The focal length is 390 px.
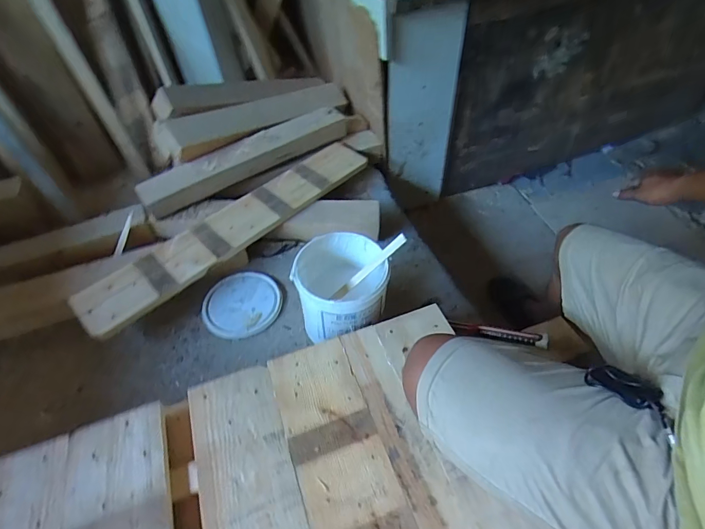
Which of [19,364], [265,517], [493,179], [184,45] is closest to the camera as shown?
[265,517]

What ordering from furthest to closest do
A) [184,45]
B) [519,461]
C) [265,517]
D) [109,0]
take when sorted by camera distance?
[184,45], [109,0], [265,517], [519,461]

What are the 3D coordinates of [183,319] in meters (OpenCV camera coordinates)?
(-0.391, 0.128, 0.892)

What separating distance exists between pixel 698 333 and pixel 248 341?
76.0 centimetres

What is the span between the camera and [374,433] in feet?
1.93

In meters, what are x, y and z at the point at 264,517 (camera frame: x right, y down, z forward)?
(-0.118, 0.340, 0.519)

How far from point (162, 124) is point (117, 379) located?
69.6cm

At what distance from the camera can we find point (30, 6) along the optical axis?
977mm

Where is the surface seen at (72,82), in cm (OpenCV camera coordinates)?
(-80.9, -52.5, 111.4)

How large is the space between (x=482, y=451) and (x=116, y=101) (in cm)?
147.1

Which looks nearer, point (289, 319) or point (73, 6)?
point (289, 319)

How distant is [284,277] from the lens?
0.97 meters

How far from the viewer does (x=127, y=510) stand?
529 millimetres

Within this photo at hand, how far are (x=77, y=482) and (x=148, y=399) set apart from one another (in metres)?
0.24

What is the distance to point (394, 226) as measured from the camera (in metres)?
1.11

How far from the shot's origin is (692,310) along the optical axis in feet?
1.62

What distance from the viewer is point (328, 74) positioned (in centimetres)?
169.1

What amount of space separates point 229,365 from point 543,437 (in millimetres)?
633

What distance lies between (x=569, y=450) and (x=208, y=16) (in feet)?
4.39

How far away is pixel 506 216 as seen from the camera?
1535mm

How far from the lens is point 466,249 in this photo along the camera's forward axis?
1.36 metres

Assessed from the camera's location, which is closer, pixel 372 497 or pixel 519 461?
pixel 519 461

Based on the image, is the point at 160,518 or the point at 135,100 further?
the point at 135,100
